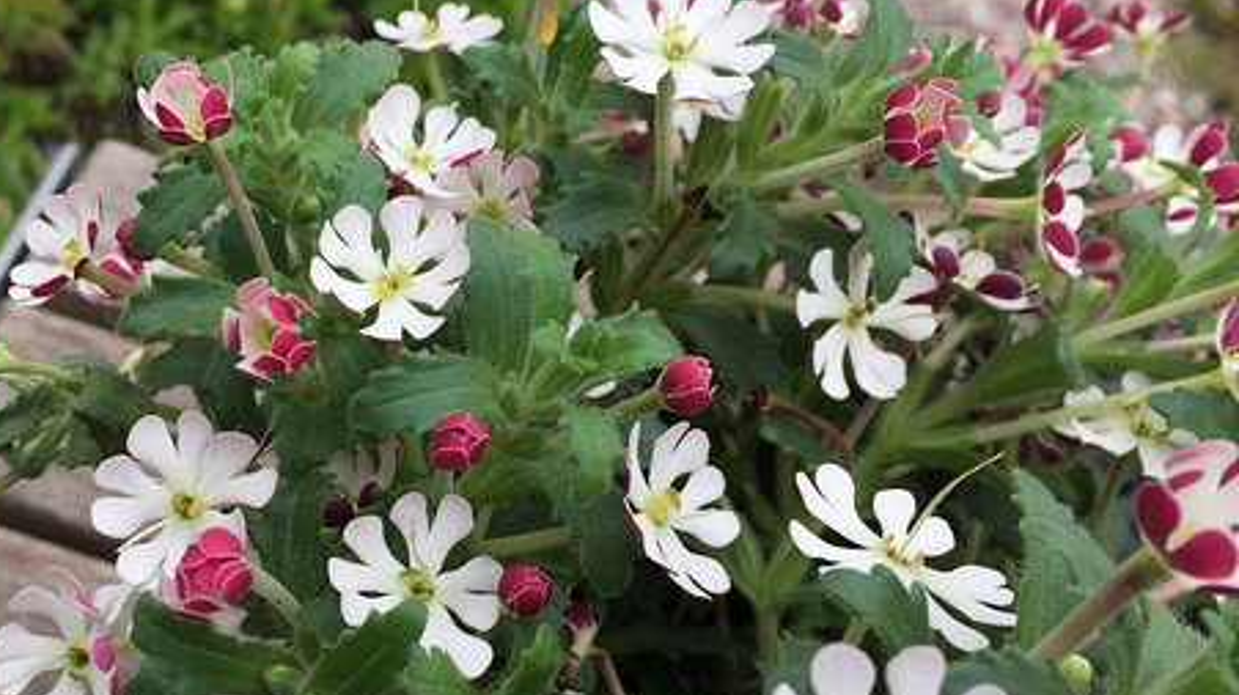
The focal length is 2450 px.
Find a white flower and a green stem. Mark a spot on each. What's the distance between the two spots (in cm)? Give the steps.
White flower: at (902, 553), depth ≈ 30.5 cm
Green stem: at (1103, 605), depth ≈ 27.4 cm
Difference across the image ≈ 1.7 cm
Depth difference = 30.5 - 27.4 = 3.1 cm
Distance = sqrt(difference across the image^2 + depth difference^2) = sqrt(1.7^2 + 3.1^2) = 3.5 cm
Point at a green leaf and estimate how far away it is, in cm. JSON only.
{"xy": [1050, 561], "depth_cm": 30.0}
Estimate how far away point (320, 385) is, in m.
0.31
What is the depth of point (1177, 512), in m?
0.26
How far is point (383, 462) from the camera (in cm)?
32.1
